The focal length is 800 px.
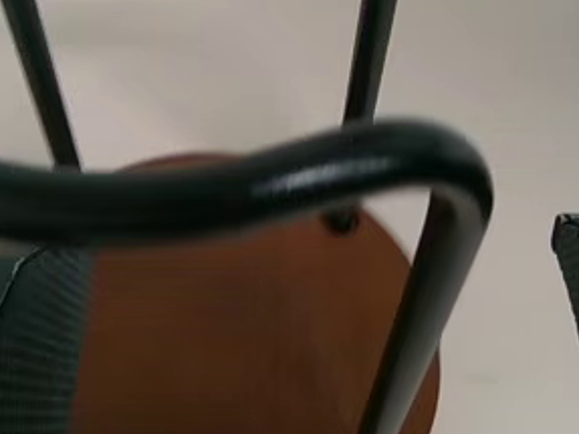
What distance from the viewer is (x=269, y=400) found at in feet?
0.568

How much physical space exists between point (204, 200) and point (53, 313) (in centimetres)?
3.3

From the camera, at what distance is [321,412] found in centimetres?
17.1

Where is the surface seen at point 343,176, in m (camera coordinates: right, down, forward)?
(0.004, -0.003, 0.065)

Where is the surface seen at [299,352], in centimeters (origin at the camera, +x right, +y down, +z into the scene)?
(0.2, 2.9, 17.6)

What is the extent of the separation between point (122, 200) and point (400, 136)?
2.4cm

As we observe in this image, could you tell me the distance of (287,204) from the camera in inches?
2.52

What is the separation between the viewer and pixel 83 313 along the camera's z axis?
10.0 cm

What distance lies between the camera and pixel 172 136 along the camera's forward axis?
21.7cm

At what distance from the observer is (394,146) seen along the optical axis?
67 millimetres

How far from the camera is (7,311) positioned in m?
0.071

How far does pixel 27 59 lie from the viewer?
5.59 inches

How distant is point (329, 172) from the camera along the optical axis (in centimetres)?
6.5

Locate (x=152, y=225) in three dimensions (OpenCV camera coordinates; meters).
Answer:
(-0.010, 0.001, 0.060)
